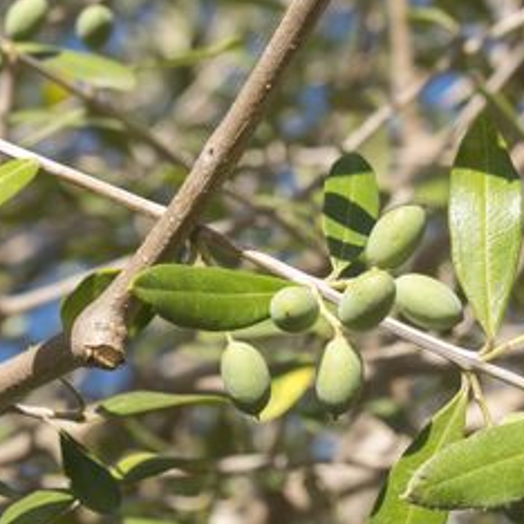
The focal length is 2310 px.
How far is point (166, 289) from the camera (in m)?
0.51
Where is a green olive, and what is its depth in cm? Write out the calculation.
Pixel: (339, 377)
Endpoints: (334, 415), (341, 337)
Apparent size = √((341 − 334)² + (415 − 337)²) = 78 px
Physical size ≈ 1.8 cm
Distance from the camera = focal length × physical size / apparent size = 2310 × 1.8 / 78 = 53.3 cm
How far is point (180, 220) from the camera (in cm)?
51.5
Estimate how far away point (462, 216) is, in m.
0.56
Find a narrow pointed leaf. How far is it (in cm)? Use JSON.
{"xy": [406, 522], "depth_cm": 54.0}
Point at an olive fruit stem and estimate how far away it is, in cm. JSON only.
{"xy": [522, 341], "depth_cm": 53.0}
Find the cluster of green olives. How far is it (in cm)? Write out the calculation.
Pixel: (348, 316)
Endpoints: (234, 401), (424, 229)
Apparent size = √((424 − 234)² + (401 − 229)²) = 256 px
Physical size ≈ 5.7 cm
Distance from the camera = focal length × physical size / apparent size = 2310 × 5.7 / 256 = 51.4 cm
